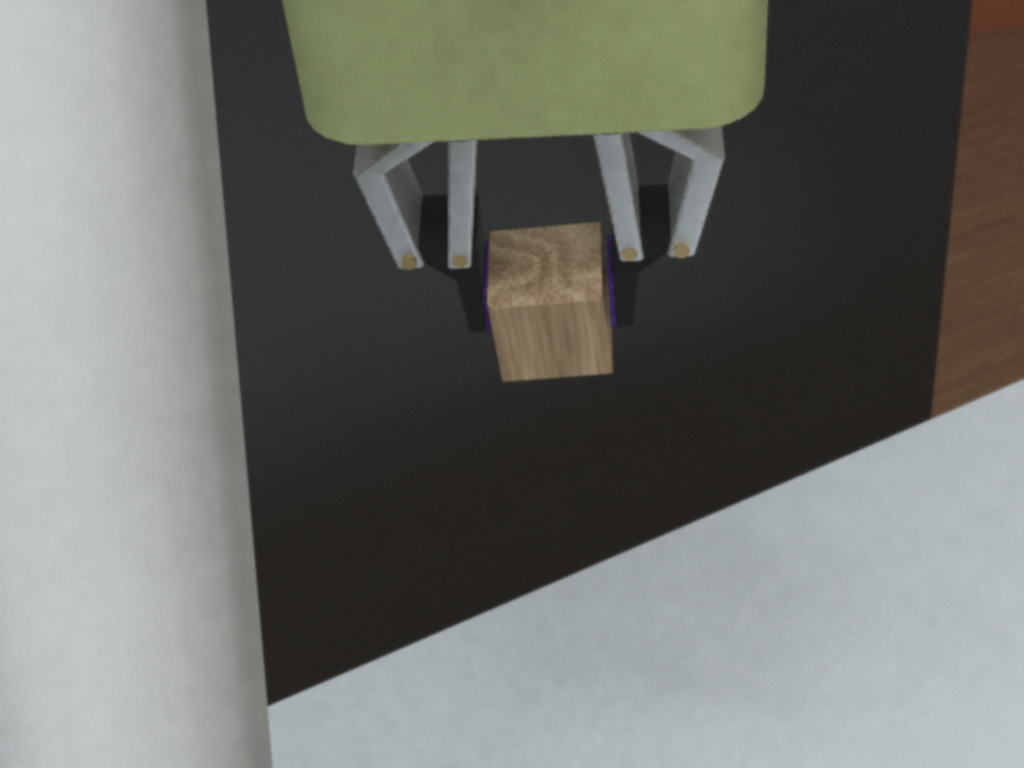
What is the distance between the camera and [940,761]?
70.0cm

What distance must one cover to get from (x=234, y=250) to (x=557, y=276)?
11.87 inches

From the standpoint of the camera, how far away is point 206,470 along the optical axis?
0.759 ft

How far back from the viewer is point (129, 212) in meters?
0.210

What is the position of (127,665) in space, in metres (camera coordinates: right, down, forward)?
(-0.053, 0.039, 0.234)

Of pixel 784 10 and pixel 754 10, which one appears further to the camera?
pixel 784 10

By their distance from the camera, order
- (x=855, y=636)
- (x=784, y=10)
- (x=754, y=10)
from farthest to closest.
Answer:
1. (x=784, y=10)
2. (x=855, y=636)
3. (x=754, y=10)

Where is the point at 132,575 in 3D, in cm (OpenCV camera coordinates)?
(-5.1, 2.6, 22.9)

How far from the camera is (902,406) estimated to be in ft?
3.628

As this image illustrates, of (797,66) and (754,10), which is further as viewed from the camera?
(797,66)

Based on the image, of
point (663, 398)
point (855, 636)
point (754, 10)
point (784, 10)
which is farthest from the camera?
point (663, 398)

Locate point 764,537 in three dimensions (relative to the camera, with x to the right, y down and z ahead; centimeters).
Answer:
(12.7, 7.7, 84.6)

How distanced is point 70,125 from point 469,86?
9.49 inches

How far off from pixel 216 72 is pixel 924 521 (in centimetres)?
41.3

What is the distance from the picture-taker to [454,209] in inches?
18.86

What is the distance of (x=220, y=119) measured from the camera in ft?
2.439

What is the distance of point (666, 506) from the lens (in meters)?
1.012

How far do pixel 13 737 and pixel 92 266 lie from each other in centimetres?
7.5

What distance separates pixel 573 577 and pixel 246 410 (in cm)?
17.8

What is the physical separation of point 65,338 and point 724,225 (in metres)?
0.760

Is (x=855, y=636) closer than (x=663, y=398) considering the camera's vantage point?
Yes

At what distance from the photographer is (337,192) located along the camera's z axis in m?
0.793

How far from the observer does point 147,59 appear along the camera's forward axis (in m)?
0.206
